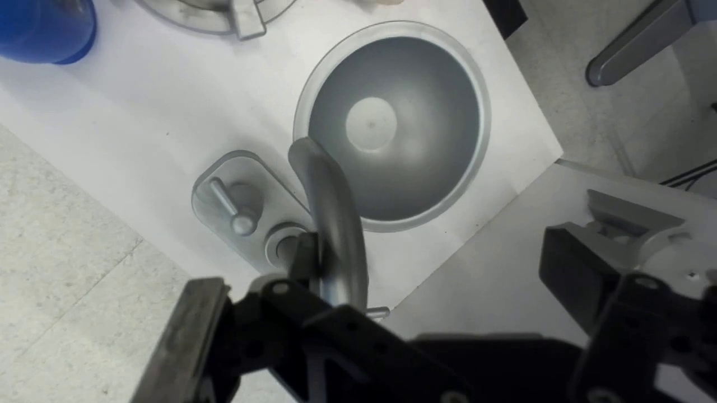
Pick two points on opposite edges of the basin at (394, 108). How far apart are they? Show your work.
Real size ≈ 15.5 cm
Opposite edges: (341, 42), (459, 197)
Size in pixels = sqrt((459 - 341)^2 + (197 - 42)^2) = 195 px
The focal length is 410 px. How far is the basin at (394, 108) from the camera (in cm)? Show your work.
Depth = focal length * real size / size in pixels = 410 * 15.5 / 195 = 32.6 cm
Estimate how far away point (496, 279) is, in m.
0.313
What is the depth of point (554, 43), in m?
0.867
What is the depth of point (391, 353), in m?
0.082
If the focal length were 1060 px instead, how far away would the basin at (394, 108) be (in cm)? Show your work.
Depth = focal length * real size / size in pixels = 1060 * 15.5 / 195 = 84.3 cm
